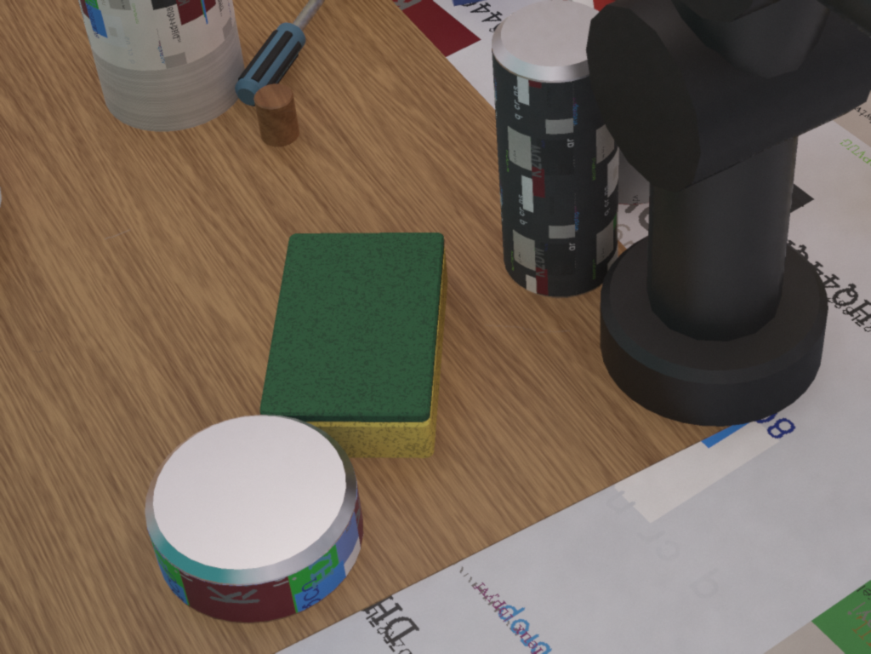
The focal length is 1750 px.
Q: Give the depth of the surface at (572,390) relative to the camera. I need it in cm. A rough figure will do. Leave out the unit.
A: 77
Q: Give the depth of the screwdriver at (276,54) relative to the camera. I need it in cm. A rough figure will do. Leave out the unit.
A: 92
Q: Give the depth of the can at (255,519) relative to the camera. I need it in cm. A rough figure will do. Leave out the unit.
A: 68
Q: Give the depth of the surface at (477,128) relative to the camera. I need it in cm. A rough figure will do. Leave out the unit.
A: 89
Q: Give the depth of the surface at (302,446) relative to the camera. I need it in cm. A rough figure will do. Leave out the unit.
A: 71
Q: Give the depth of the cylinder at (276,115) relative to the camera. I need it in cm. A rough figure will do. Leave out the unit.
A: 88
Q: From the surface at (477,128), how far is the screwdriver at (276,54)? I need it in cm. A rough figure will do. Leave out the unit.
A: 12
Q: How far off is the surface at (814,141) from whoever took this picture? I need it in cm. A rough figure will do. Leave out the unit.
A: 87
